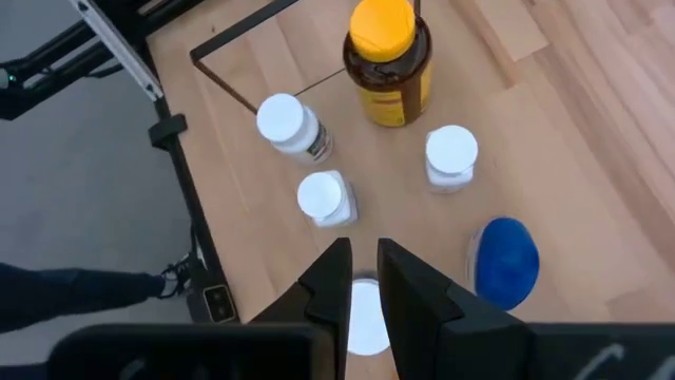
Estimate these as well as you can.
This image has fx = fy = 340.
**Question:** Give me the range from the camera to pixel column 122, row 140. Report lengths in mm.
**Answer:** About 1546 mm

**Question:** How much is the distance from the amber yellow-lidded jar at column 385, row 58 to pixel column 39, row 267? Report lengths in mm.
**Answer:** About 1963 mm

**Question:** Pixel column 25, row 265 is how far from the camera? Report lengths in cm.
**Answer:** About 158.4 cm

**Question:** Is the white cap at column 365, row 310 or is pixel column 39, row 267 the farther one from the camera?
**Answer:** Pixel column 39, row 267

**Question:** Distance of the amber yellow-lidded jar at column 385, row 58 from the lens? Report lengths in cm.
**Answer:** About 25.1 cm

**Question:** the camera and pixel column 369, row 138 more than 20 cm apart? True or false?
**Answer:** True

